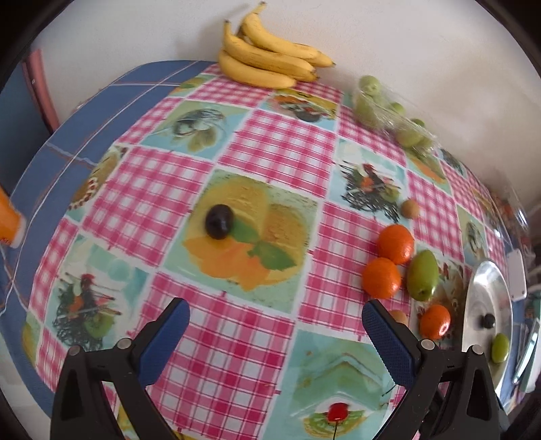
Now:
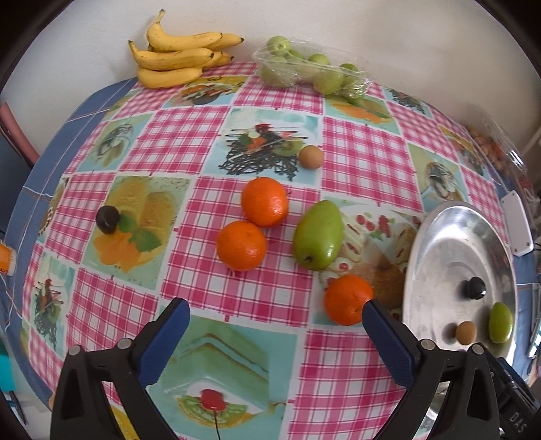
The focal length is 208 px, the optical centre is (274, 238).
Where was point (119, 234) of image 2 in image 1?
[232, 242]
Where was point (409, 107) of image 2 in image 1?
[454, 168]
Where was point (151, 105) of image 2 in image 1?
[242, 100]
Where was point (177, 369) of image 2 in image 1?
[310, 391]
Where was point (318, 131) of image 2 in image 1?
[405, 183]
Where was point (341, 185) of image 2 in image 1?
[423, 236]
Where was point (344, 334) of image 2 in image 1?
hidden
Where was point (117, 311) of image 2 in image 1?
[234, 335]
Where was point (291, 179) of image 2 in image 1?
hidden
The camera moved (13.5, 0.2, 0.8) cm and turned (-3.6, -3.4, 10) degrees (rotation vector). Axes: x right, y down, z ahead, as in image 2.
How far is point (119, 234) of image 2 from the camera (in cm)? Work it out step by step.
Match in image 1: (232, 242)
Lens distortion: too large to triangulate
Depth ≈ 17.1 cm
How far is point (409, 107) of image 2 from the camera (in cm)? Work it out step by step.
Match in image 1: (454, 168)
Lens distortion: too large to triangulate
Depth ≈ 28.0 cm
